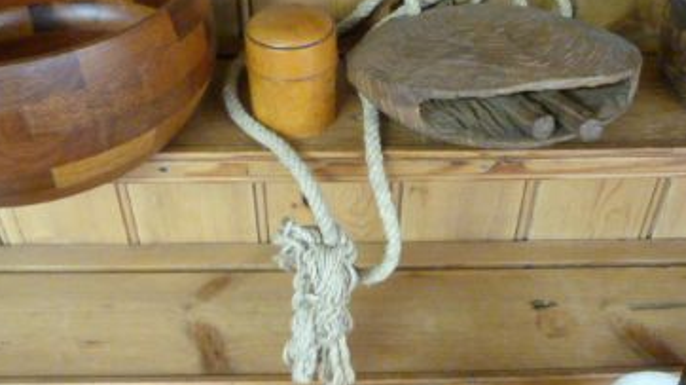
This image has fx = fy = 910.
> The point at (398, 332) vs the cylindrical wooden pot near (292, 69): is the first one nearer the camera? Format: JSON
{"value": false}
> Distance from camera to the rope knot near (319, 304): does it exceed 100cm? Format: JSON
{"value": false}
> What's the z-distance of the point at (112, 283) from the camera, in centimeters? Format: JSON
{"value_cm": 94.2}
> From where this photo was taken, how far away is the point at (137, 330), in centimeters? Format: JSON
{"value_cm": 89.7}
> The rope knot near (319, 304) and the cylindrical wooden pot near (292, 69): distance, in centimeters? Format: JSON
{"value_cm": 19.2}
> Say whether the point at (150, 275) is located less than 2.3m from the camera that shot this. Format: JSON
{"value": true}
